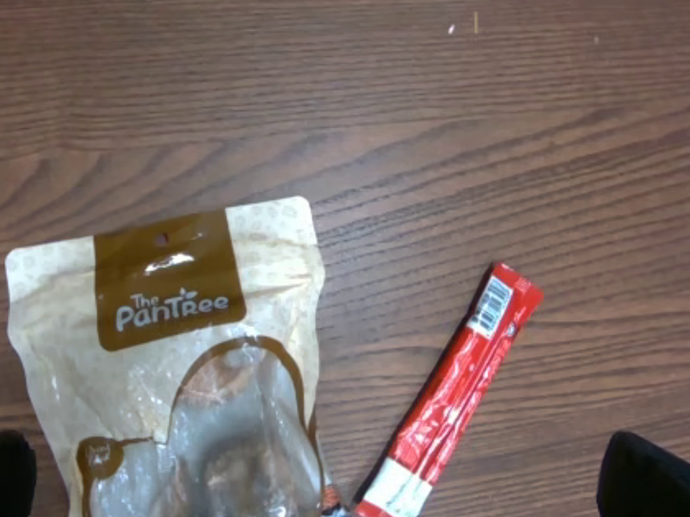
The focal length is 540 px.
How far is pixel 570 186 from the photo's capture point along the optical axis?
1.093 feet

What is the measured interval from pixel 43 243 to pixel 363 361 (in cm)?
18.0

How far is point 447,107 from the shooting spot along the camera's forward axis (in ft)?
1.05

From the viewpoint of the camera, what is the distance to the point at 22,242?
0.857 feet

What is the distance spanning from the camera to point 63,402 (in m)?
0.25

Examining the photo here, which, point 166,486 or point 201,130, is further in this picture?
point 201,130

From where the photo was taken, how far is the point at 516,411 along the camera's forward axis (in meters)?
0.31

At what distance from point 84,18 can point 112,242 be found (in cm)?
12.3

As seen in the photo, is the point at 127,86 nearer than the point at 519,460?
Yes

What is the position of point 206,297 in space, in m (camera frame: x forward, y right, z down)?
(0.257, -0.068, 0.019)

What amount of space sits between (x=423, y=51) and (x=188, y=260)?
184mm

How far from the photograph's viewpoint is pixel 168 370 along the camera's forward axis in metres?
0.24

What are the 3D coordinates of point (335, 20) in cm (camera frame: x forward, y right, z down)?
(31.2, -0.6, -13.7)

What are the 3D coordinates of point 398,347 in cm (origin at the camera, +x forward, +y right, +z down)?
(29.9, 2.9, 5.0)

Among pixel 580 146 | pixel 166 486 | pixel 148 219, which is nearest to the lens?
pixel 166 486

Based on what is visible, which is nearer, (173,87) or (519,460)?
(173,87)

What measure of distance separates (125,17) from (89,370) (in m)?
0.19

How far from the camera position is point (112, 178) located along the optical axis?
27.5 cm

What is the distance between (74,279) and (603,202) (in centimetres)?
30.6

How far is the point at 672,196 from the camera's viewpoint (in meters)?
0.35

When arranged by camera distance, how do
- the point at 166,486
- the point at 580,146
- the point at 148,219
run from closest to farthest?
1. the point at 166,486
2. the point at 148,219
3. the point at 580,146

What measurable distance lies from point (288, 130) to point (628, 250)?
21.9cm

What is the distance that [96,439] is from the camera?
9.73 inches
